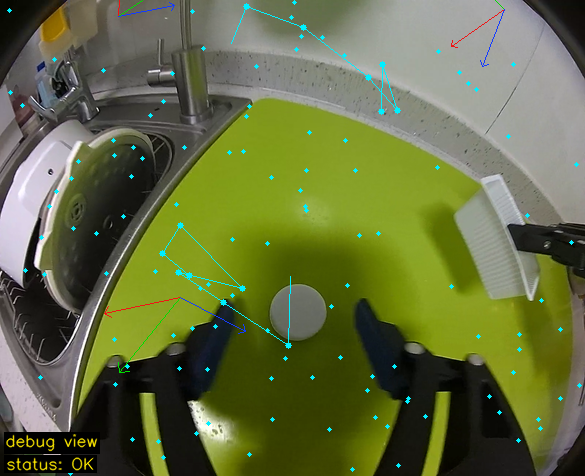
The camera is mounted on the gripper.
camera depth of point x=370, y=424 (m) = 0.101
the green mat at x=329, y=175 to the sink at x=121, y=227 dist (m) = 0.190
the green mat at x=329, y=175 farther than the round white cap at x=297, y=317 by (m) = 0.067
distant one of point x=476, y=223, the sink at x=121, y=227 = sink at x=121, y=227
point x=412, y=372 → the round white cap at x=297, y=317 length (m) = 0.069
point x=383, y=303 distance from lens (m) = 0.140
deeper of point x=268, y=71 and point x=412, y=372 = point x=268, y=71
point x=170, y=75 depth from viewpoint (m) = 0.157
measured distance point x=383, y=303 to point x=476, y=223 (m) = 0.082
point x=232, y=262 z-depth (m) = 0.140
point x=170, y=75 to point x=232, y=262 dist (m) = 0.212
